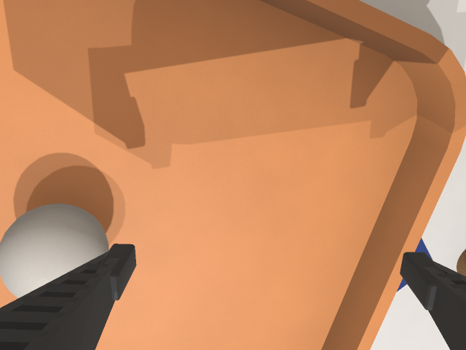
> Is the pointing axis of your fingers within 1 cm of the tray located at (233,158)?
No
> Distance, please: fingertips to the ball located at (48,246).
~7.6 cm
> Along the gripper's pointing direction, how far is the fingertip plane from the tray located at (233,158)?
~5.8 cm
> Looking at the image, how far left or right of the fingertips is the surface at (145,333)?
5.7 cm to the left
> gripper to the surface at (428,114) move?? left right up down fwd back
8.2 cm to the right / 3.6 cm up / 7.5 cm forward
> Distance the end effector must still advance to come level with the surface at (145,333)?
~4.3 cm
